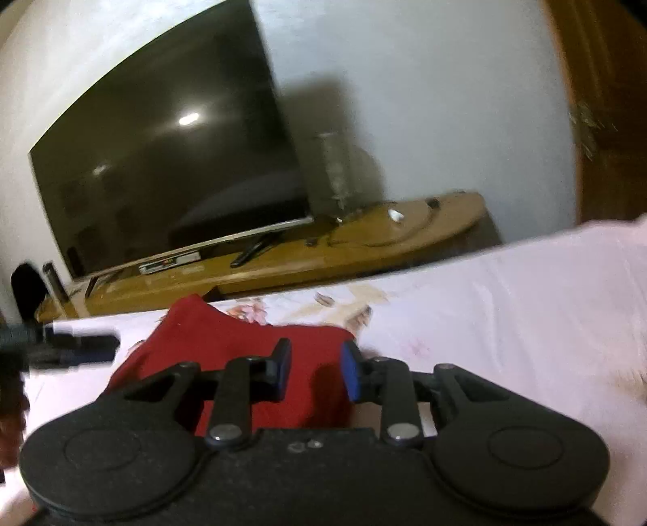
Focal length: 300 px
In this picture, how far from the camera is the spot at 485,236?
About 101.5 cm

The spot at 238,250 — depth?
About 90.3 cm

How far back from the lens is the spot at 193,125?
About 72.2 cm

The spot at 364,368 vs the spot at 196,470, which is nearer the lens?
The spot at 196,470

how far is the spot at 193,125 from the spot at 238,250 in real life
About 40.5 cm

From the camera's point of view, is the spot at 279,119 or the spot at 283,301 farther away?
The spot at 279,119

Could you tell me how far apart the spot at 485,236 and the spot at 196,470 really are?
About 120.0 cm

Say how far the spot at 279,119 is from the spot at 364,368.
About 73.8 cm

